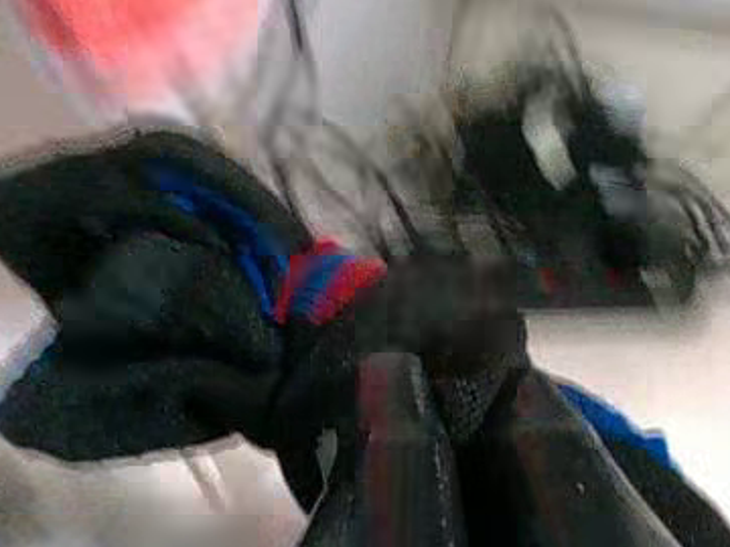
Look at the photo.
The distance from the black sock at (144, 341) to point (307, 252) is 3 centimeters.
The distance of point (495, 458) from point (248, 207) is about 8 centimeters.
From the viewpoint of this photo, the black sock at (144, 341) is 13 centimeters away.
